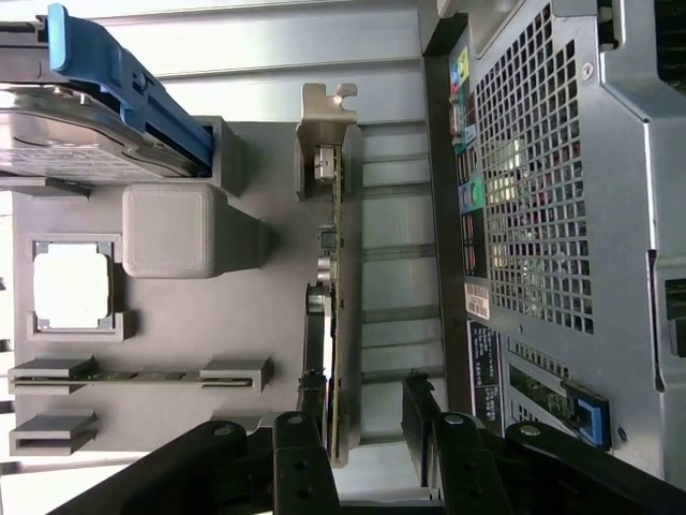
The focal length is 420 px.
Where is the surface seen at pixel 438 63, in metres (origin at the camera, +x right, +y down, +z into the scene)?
(0.058, -0.120, 0.252)

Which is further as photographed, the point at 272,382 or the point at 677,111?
the point at 272,382

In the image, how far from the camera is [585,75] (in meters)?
0.123

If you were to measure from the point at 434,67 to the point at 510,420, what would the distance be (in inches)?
8.48

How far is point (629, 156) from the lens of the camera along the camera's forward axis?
0.108 m

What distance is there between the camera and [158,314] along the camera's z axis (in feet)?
0.865

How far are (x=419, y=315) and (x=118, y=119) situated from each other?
0.656ft

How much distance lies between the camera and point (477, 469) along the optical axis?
3.21 inches

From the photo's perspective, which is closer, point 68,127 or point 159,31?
point 68,127

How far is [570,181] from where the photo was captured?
13.6 cm

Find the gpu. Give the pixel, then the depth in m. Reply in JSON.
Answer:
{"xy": [333, 267], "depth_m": 0.189}

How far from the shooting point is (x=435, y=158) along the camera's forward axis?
25.3cm

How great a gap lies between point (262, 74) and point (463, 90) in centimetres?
12.6

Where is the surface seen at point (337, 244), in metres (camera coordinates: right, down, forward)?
(-0.002, -0.008, 0.187)

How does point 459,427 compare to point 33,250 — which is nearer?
point 459,427

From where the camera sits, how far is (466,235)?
247 millimetres

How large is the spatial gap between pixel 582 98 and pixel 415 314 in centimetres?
17.1

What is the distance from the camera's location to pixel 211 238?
12.7cm
